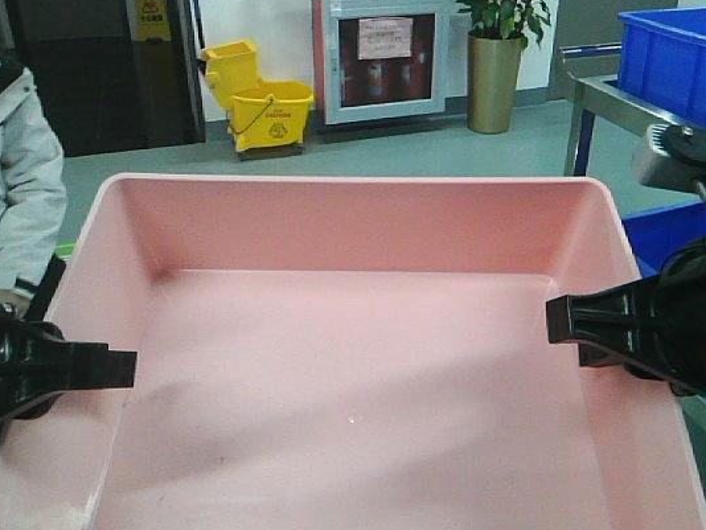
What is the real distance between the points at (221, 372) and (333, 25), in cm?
295.0
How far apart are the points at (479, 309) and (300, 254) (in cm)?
13.6
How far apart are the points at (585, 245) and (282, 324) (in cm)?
21.7
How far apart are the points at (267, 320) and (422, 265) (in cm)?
11.9
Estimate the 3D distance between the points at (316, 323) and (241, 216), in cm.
9.3
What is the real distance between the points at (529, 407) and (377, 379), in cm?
10.1
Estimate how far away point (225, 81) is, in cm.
305.6
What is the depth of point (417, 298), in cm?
47.5
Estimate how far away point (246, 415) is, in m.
0.416
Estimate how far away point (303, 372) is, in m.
0.434
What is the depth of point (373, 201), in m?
0.431
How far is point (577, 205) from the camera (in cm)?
43.6
